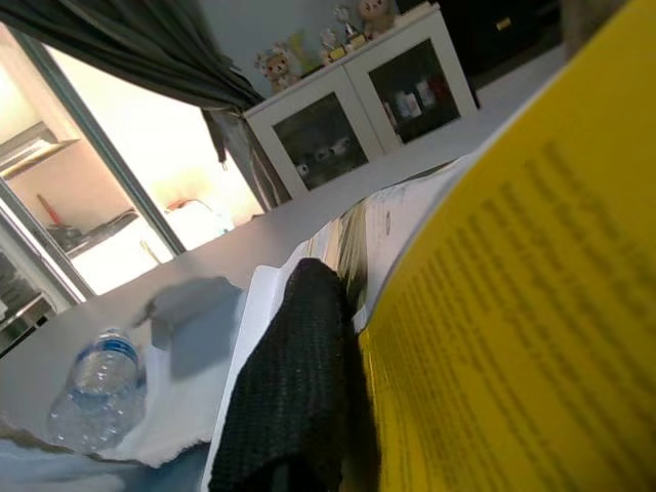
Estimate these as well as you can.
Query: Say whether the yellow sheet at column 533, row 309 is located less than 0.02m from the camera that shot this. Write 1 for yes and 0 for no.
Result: 0
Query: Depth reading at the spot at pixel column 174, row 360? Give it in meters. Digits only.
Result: 0.292
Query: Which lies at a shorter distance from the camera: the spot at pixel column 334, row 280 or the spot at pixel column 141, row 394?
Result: spot at pixel column 334, row 280
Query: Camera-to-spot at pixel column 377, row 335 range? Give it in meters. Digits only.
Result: 0.072
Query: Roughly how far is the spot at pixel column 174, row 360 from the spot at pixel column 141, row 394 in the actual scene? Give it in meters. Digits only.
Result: 0.039
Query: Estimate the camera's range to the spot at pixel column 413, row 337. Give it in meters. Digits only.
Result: 0.063
